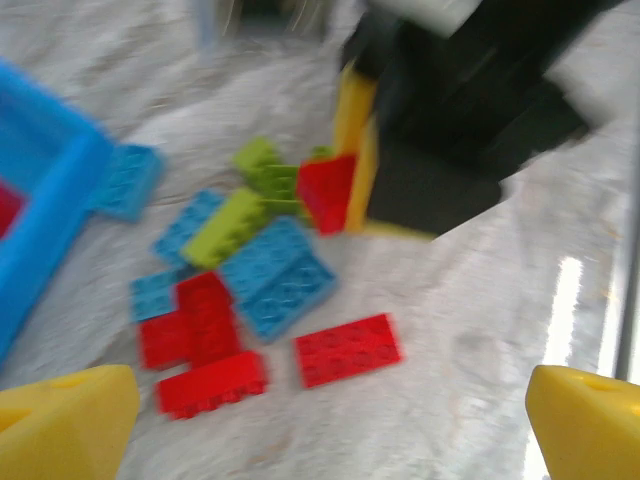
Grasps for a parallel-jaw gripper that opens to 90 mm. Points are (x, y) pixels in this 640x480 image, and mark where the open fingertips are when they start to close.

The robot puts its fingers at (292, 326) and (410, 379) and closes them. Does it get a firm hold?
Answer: No

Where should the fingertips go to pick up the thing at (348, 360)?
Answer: [[338, 313], [360, 395]]

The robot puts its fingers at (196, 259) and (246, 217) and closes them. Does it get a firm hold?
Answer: No

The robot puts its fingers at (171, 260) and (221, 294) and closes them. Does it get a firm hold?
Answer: No

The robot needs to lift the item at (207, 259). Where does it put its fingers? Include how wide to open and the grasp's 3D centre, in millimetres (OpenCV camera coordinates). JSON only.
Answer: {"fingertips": [[198, 223], [246, 253]], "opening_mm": 46, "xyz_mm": [-74, -2, 282]}

